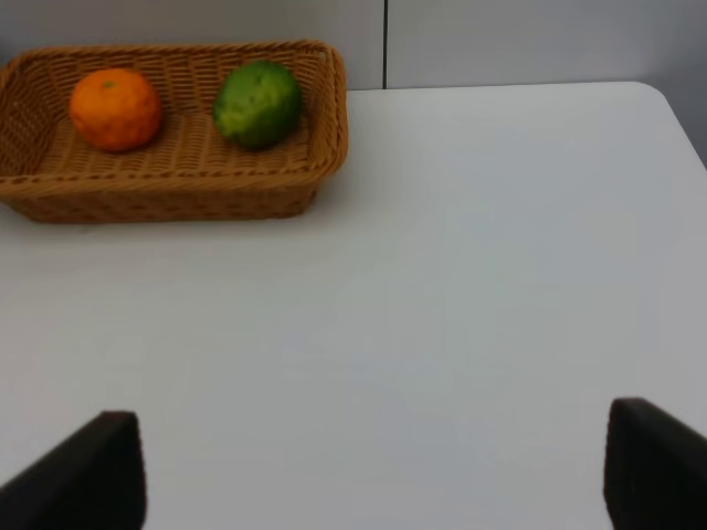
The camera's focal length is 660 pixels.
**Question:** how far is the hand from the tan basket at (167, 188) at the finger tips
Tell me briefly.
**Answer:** Approximately 399 mm.

